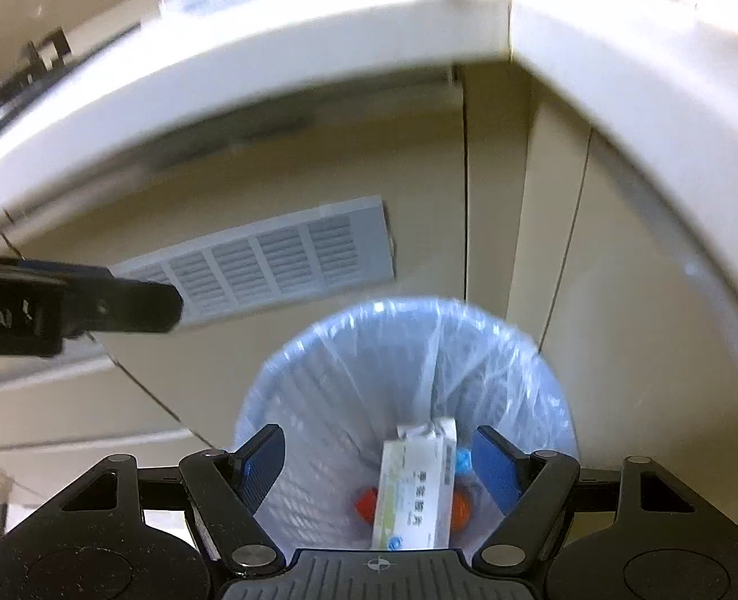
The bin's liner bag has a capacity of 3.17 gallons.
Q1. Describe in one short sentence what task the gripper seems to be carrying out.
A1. The gripper seems to be dropping a small carton into a lined bin, or picking it out.

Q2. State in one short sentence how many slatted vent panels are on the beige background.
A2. There is one slatted vent panel.

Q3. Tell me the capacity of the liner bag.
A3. 3.17 gallons

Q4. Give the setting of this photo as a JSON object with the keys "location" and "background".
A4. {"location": "under a white countertop", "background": "beige panels with a white slatted vent"}

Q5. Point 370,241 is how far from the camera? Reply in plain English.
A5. The distance from the camera to point 370,241 is 294mm.

